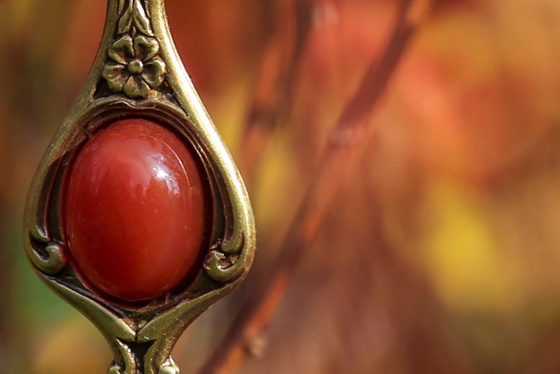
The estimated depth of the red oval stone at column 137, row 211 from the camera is 0.13 metres.
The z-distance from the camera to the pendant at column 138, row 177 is 0.13 metres.
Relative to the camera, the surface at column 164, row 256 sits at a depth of 0.13 metres.
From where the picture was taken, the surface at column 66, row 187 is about 0.13 metres away.
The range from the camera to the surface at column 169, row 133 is 0.13 metres.
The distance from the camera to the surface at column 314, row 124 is 0.19 metres.
